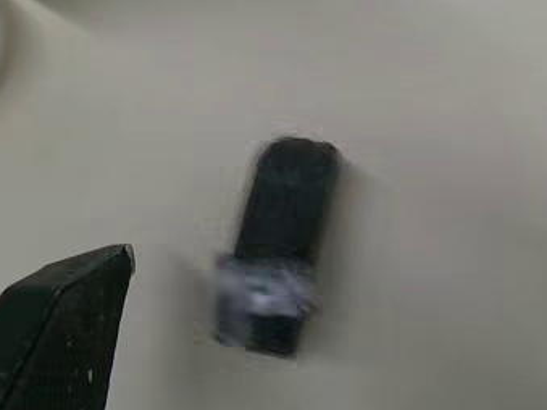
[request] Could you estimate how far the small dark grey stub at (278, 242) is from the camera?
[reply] Approximately 0.111 metres
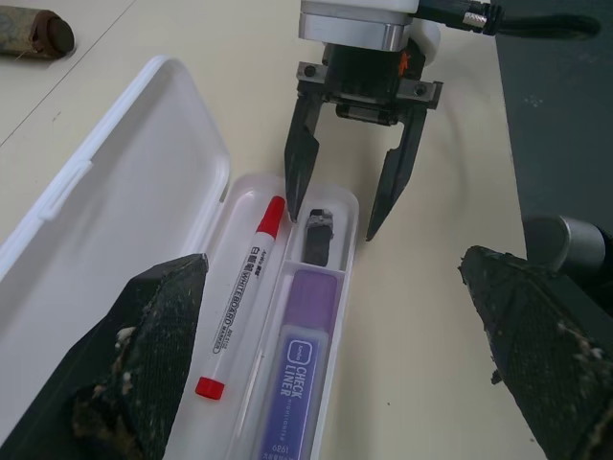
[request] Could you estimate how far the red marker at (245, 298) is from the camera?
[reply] Approximately 0.217 metres
